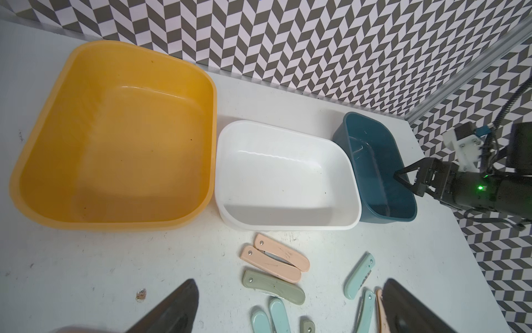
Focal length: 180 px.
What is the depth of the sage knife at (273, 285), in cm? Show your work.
Real size: about 10.1 cm
Edges: (243, 275), (305, 296)
Size in the image = sqrt((305 - 243)^2 + (296 - 275)^2) = 65 px
Depth = focal length * real size / size in the image = 180 * 10.1 / 65 = 28.0 cm
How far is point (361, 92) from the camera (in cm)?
59.2
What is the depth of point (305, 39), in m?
0.42
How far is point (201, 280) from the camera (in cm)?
24.8
